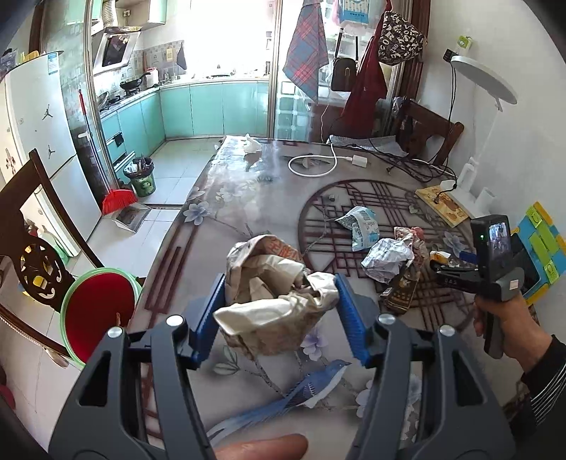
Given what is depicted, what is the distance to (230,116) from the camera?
7.759 feet

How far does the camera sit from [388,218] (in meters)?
0.433

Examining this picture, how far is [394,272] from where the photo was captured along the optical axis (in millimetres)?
289

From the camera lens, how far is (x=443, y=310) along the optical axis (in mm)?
271

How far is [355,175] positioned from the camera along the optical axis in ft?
1.806

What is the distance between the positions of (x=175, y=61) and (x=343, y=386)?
3470 mm

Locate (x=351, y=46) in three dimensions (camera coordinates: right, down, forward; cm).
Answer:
(34.5, -87.3, 77.9)

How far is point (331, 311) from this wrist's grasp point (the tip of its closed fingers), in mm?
185

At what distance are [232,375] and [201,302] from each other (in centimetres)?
18.9

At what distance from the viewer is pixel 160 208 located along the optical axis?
151.6 centimetres

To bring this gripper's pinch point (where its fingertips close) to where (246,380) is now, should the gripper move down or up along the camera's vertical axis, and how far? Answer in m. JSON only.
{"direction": "down", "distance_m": 0.150}

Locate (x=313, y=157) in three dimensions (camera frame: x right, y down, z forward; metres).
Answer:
(0.090, -0.188, 0.608)

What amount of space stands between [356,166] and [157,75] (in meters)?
2.971

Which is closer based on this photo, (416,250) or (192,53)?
(416,250)

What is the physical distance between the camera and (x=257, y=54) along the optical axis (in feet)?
7.172

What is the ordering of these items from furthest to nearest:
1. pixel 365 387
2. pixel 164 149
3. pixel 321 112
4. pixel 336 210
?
pixel 164 149 → pixel 321 112 → pixel 336 210 → pixel 365 387

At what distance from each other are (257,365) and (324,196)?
359 millimetres

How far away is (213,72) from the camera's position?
2204mm

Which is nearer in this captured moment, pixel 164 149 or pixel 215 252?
pixel 215 252

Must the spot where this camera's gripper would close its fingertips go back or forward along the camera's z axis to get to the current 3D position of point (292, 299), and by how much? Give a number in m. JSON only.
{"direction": "back", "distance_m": 0.037}

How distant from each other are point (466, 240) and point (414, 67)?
954 millimetres

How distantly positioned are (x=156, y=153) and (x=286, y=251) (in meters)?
2.721

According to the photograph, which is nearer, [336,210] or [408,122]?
[336,210]

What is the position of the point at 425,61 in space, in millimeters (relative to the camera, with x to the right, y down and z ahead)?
(739, -829, 705)

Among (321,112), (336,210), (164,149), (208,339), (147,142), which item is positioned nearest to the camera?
(208,339)

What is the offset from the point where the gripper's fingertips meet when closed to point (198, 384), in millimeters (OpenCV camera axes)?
(-98, 156, 59)

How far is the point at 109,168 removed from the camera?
3.967 ft
